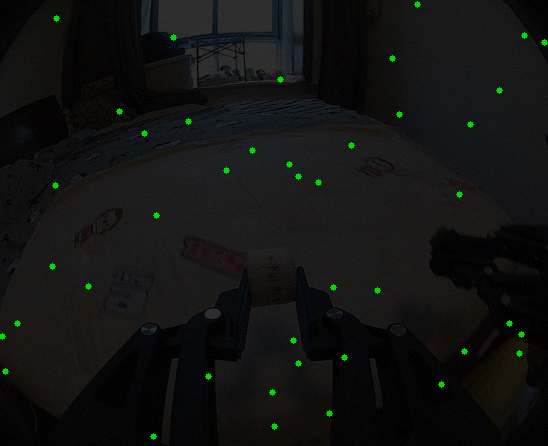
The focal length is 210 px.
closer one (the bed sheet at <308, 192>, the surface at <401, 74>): The bed sheet at <308, 192>
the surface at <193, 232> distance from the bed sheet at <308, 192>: 193mm
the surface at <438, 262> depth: 116mm
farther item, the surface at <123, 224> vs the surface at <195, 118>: The surface at <195, 118>
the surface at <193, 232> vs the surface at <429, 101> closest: The surface at <193, 232>
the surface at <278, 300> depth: 108mm
